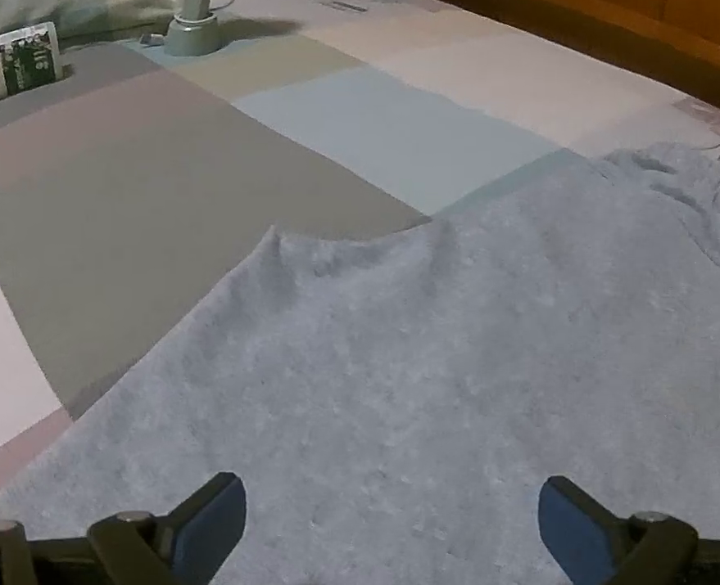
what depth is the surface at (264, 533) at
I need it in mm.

approx. 211 mm

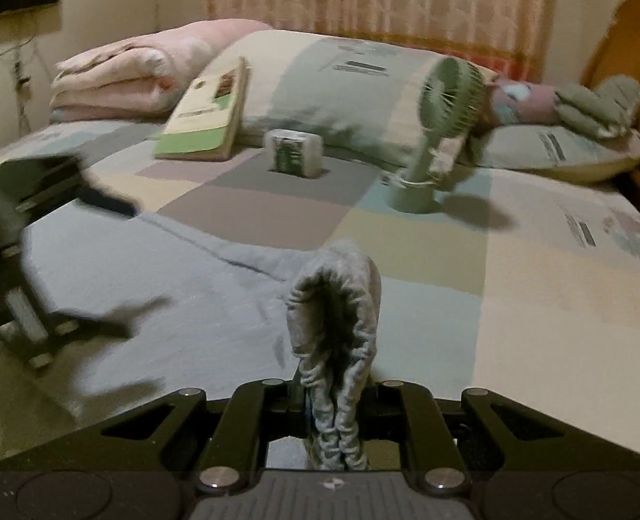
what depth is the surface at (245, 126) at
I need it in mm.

approx. 710 mm

